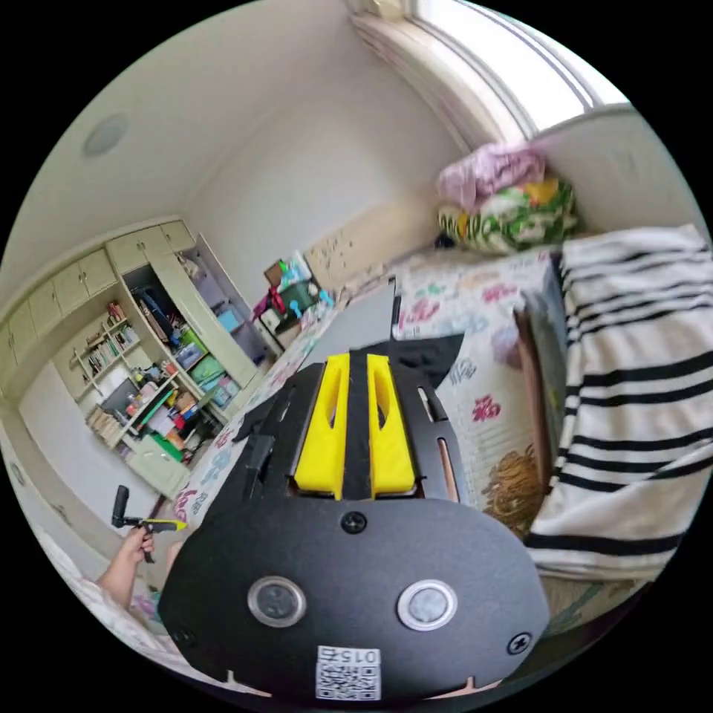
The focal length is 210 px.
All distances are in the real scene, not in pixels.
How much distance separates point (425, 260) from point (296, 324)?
1.553 m

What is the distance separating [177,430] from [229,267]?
2.519 meters

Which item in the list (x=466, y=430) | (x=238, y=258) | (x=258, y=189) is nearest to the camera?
(x=466, y=430)

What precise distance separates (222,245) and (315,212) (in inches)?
63.65

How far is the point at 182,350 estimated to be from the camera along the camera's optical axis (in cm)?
231.4

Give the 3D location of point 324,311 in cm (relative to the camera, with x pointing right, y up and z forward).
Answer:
(-30.6, 48.9, 204.4)

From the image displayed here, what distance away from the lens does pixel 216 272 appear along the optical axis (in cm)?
281.7

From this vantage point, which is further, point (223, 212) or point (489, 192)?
point (223, 212)

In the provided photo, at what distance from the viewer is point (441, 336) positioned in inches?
24.87

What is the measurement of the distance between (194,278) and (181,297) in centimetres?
55.8

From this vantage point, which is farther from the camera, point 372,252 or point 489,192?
point 372,252

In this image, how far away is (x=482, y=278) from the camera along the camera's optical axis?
2.675 ft

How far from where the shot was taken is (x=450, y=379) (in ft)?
1.546

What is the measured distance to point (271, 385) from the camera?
3.796 feet

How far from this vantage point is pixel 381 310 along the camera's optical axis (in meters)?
1.109

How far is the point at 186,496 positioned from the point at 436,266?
1.967 meters

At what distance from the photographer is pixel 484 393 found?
385 millimetres

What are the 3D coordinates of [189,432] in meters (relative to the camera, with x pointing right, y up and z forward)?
(-2.384, -1.029, 2.366)

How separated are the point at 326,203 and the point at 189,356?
2673 mm

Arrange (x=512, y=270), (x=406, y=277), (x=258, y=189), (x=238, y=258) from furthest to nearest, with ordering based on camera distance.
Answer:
1. (x=238, y=258)
2. (x=258, y=189)
3. (x=406, y=277)
4. (x=512, y=270)

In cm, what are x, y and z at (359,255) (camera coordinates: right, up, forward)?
(5.8, 123.8, 231.2)

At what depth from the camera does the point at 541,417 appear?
25.8 centimetres
